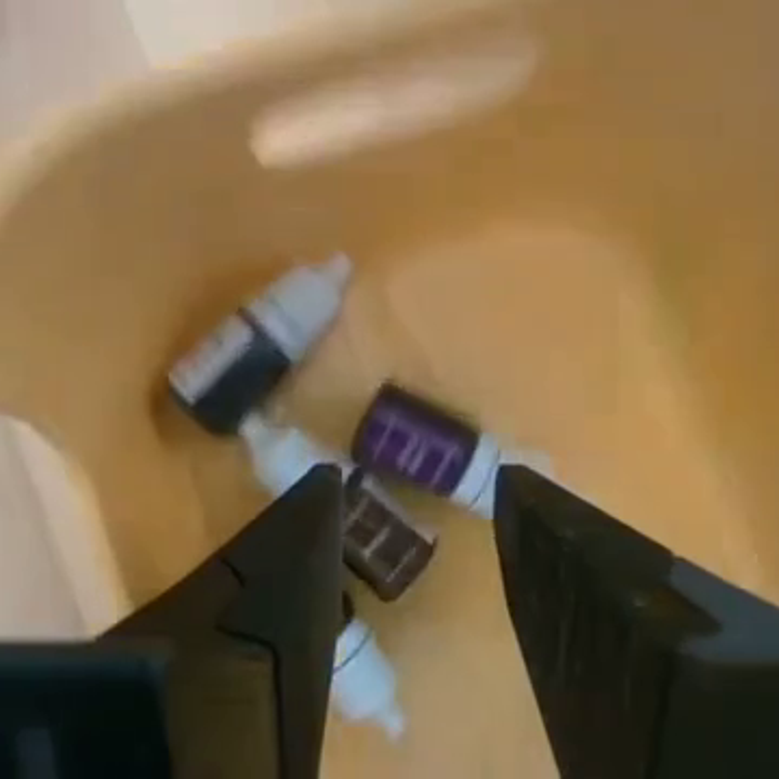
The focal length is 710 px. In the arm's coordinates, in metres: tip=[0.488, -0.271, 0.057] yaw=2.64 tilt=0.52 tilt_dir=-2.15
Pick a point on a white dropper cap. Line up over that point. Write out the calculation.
White dropper cap: pixel (295, 306)
Where the gripper would land: (382, 506)
Error right in the picture: about -0.019 m
Error up in the picture: about 0.043 m
Picture right, in the arm's axes = (cos(yaw), sin(yaw)) = (cos(2.64), sin(2.64)) = (-0.877, 0.481)
Picture up, in the arm's axes = (-sin(yaw), cos(yaw)) = (-0.481, -0.877)
Move = error right * picture right + error up * picture up = -0.019 * (-0.877, 0.481) + 0.043 * (-0.481, -0.877) = (-0.004, -0.047) m
Goal = tip + move = (0.488, -0.271) + (-0.004, -0.047) = (0.484, -0.318) m
Distance to move = sqrt((-0.004)^2 + (-0.047)^2) = 0.047 m
Lined up to begin with (within 0.02 m)? 0.047 >= 0.02, so no
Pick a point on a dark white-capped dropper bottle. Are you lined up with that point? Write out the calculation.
Dark white-capped dropper bottle: pixel (228, 375)
Where the gripper would land: (382, 506)
Error right in the picture: about -0.033 m
Error up in the picture: about 0.027 m
Picture right, in the arm's axes = (cos(yaw), sin(yaw)) = (cos(2.64), sin(2.64)) = (-0.877, 0.481)
Picture up, in the arm's axes = (-sin(yaw), cos(yaw)) = (-0.481, -0.877)
Move = error right * picture right + error up * picture up = -0.033 * (-0.877, 0.481) + 0.027 * (-0.481, -0.877) = (0.016, -0.040) m
Goal = tip + move = (0.488, -0.271) + (0.016, -0.040) = (0.504, -0.311) m
Distance to move = sqrt(0.016^2 + (-0.040)^2) = 0.043 m
Lined up (within 0.02 m)? 0.043 >= 0.02, so no
